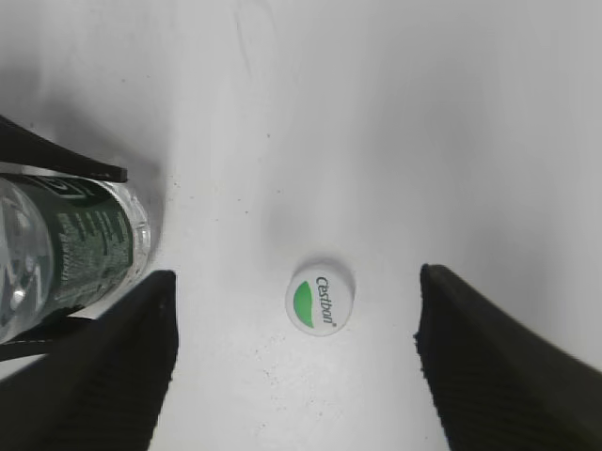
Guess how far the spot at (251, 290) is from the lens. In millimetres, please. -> 222 millimetres
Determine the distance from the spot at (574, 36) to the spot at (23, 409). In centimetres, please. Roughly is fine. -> 23 centimetres
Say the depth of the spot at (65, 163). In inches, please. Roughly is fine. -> 7 inches
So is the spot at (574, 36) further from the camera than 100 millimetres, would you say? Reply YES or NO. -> YES
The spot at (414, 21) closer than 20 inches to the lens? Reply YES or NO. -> YES
